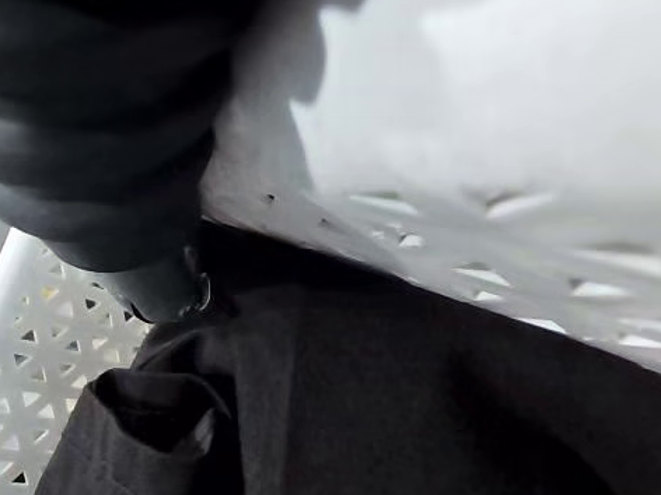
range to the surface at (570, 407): 86 mm
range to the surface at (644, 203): 46 mm
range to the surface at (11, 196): 59 mm
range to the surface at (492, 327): 96 mm
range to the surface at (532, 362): 91 mm
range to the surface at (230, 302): 105 mm
